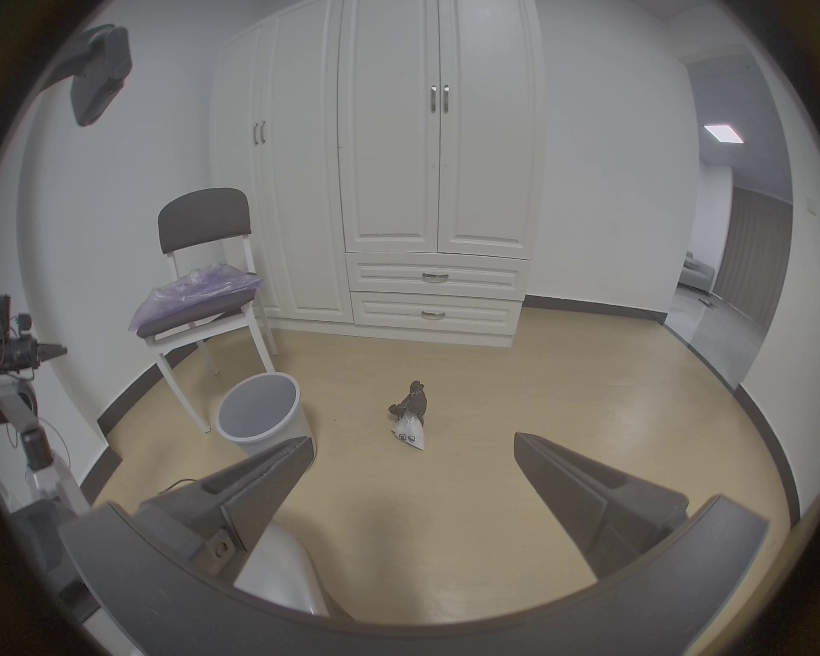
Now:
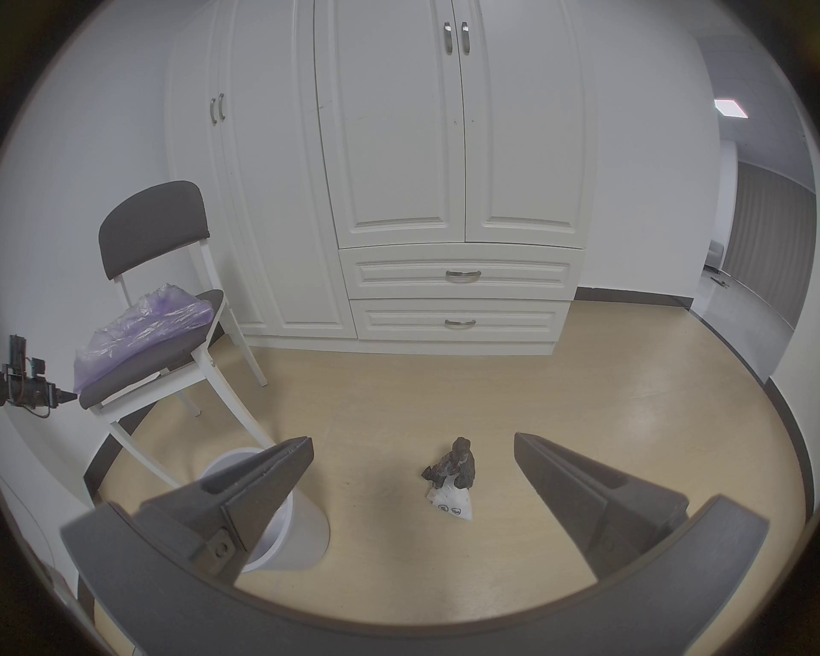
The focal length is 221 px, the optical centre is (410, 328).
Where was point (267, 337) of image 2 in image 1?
[280, 319]
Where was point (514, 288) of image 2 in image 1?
[474, 289]
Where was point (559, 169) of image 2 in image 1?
[509, 199]
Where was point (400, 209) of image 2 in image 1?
[392, 227]
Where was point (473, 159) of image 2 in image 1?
[445, 193]
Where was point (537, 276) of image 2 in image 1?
[493, 280]
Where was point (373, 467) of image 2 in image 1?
[355, 410]
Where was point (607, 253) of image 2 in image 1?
[575, 268]
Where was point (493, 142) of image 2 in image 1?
[459, 180]
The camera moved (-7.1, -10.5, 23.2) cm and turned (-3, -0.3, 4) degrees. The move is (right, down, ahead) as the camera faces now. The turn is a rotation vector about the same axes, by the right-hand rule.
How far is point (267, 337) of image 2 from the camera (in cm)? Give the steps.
Match in image 1: (280, 319)
Lens distortion: too large to triangulate
Depth by eye ≈ 95.9 cm
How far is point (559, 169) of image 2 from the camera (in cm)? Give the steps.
Match in image 1: (509, 199)
Lens distortion: too large to triangulate
Depth by eye ≈ 46.2 cm
